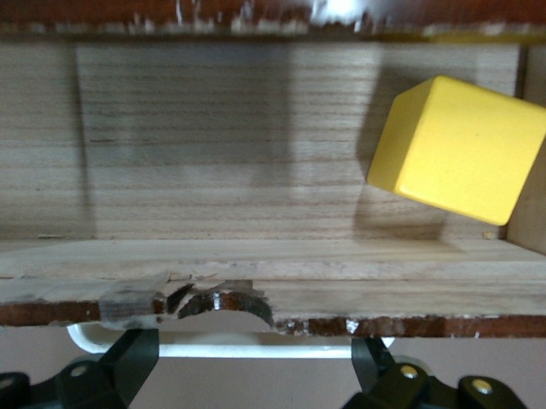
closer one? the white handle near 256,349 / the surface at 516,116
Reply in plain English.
The nearer to the camera, of the white handle near 256,349 and the surface at 516,116, is the surface at 516,116.
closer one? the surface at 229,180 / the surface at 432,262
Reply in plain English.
The nearer to the camera, of the surface at 229,180 and the surface at 432,262, is the surface at 432,262.
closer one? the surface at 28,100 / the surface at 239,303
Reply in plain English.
The nearer to the camera, of the surface at 28,100 and the surface at 239,303, is the surface at 239,303.
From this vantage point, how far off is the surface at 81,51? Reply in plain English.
The z-distance from the camera to the surface at 81,51 is 6.8 inches.
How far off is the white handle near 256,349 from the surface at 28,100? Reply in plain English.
Between the surface at 28,100 and the white handle near 256,349, the distance is 7.8 inches.
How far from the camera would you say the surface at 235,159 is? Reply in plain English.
The depth of the surface at 235,159 is 7.2 inches.
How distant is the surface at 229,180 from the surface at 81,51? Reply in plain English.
In the real scene, the surface at 81,51 and the surface at 229,180 are separated by 4.1 inches, point to point.
